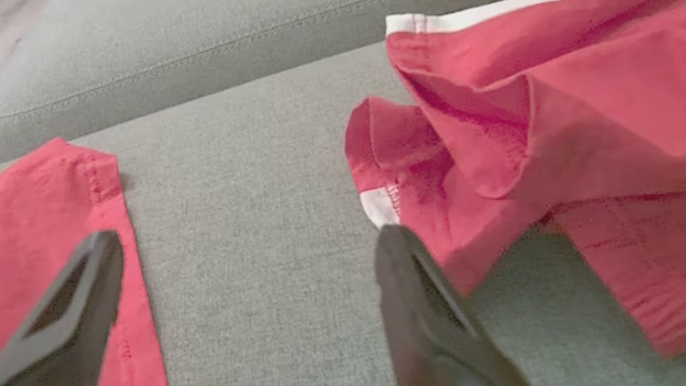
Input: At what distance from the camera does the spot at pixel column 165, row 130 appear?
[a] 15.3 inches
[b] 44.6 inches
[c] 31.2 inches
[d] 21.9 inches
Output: a
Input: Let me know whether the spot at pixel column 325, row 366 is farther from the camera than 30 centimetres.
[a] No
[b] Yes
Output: a
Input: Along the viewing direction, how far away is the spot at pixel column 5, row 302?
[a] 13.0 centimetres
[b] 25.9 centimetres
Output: b
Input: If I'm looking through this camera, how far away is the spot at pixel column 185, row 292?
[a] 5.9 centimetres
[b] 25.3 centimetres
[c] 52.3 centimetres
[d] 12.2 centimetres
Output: b
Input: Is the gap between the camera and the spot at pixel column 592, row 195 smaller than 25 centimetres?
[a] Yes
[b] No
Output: a
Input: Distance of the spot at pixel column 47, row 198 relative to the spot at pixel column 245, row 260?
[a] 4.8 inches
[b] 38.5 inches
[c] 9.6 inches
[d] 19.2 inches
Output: a
